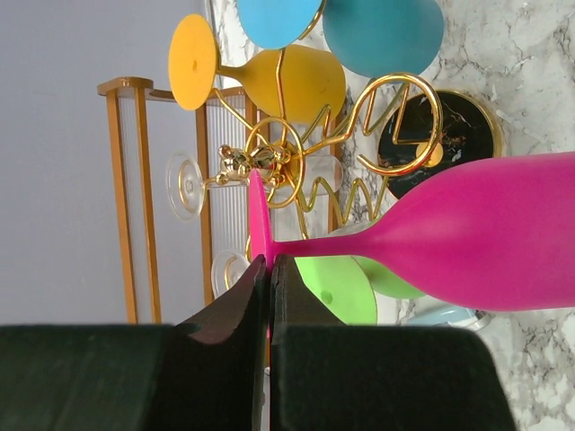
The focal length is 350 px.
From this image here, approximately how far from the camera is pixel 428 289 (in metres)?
0.166

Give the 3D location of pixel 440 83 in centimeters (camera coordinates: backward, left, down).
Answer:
(-44.6, -19.1, -17.4)

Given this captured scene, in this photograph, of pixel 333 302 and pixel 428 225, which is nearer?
pixel 428 225

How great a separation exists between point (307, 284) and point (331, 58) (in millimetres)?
260

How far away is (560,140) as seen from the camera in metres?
0.368

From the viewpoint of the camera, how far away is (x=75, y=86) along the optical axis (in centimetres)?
60.9

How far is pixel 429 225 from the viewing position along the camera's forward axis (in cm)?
15.4

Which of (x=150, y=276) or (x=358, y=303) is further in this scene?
(x=150, y=276)

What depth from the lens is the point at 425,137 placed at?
0.448 metres

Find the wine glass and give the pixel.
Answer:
(467, 233)

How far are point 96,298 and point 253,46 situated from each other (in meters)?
0.557

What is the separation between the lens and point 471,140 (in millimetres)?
412

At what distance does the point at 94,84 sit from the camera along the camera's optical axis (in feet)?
2.069

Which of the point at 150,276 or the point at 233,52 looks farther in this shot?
the point at 233,52

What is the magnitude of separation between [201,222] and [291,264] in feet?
1.604

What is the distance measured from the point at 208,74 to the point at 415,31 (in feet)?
0.551

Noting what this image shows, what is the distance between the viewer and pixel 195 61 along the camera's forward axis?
0.295 m

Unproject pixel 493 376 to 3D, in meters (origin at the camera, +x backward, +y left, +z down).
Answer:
(-0.031, -0.018, 0.014)
